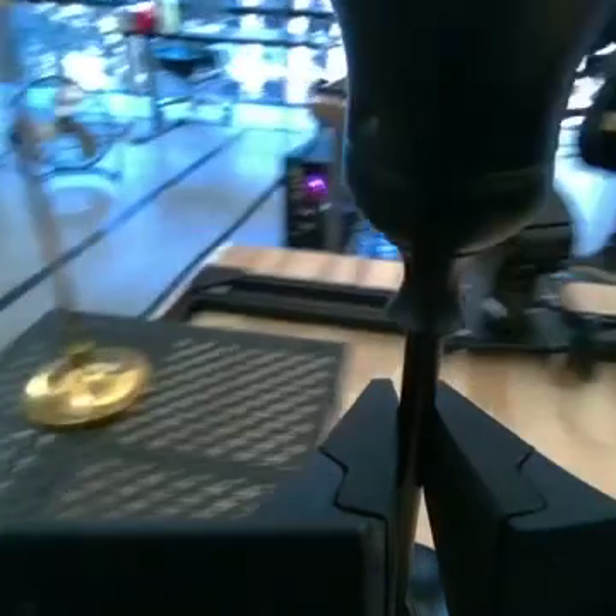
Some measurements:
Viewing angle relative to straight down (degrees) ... 59
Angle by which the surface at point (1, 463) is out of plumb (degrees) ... 89
